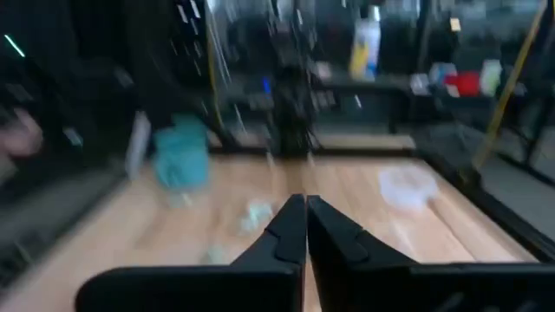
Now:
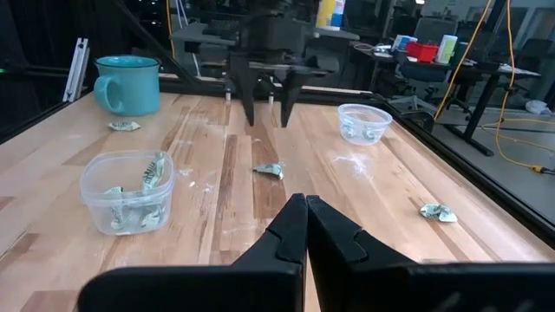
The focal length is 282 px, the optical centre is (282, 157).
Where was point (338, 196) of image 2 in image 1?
hidden
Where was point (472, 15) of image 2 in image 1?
[516, 34]
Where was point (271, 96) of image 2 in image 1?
[309, 155]
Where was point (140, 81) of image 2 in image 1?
[191, 155]
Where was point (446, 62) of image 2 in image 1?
[491, 93]
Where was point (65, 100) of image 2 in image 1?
[129, 179]
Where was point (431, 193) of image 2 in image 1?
hidden
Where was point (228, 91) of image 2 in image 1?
[269, 155]
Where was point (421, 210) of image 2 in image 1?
hidden
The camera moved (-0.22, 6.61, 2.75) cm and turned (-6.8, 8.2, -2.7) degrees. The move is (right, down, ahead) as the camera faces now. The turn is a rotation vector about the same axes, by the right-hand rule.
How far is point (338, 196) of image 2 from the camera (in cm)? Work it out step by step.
Same point in image 1: hidden, so can't triangulate
Depth by eye ≈ 39.0 cm
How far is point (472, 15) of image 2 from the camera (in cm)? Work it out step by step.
Same point in image 1: (516, 34)
Lens distortion: small
Corrected for the turn = (516, 34) rotated by (6.8, -8.2, 2.7) degrees = (471, 17)
Disparity in y = 17 - 15 = 2 px, too small to triangulate
Depth by eye ≈ 340.4 cm
